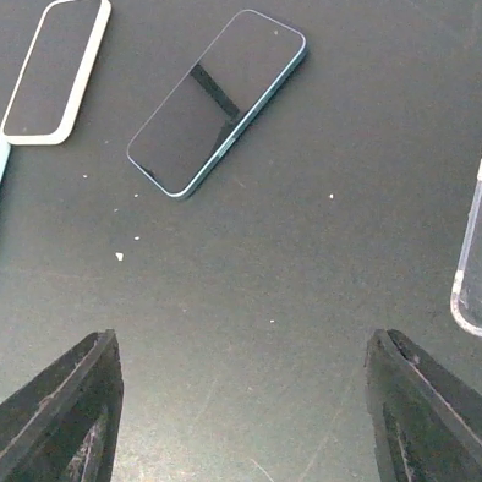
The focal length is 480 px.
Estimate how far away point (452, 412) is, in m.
0.06
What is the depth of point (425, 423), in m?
0.07
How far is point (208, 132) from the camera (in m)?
0.34
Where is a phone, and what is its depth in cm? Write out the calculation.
Location: (257, 50)
Opposite edges: (151, 178), (280, 23)
Apparent size = sqrt((280 - 151)^2 + (178 - 23)^2) = 202 px
Physical size: about 14.7 cm
Depth = focal length * physical size / apparent size = 480 * 14.7 / 202 = 34.9 cm
